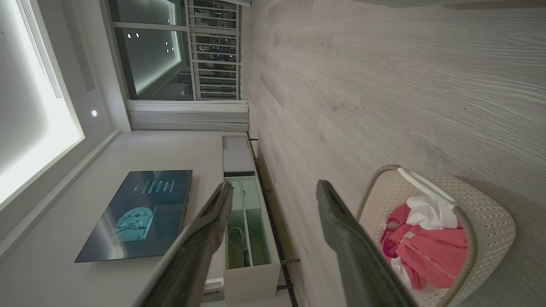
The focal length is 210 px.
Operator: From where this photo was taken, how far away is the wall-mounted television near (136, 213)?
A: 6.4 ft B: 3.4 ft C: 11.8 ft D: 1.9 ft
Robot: A
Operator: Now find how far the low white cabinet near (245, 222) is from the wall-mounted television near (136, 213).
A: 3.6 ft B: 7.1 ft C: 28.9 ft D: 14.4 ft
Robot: A
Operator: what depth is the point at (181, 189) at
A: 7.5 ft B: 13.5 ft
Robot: A
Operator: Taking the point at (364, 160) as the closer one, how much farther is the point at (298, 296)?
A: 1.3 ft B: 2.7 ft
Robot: B
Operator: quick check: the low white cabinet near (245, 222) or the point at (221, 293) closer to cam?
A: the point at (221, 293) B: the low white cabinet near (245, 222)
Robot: A
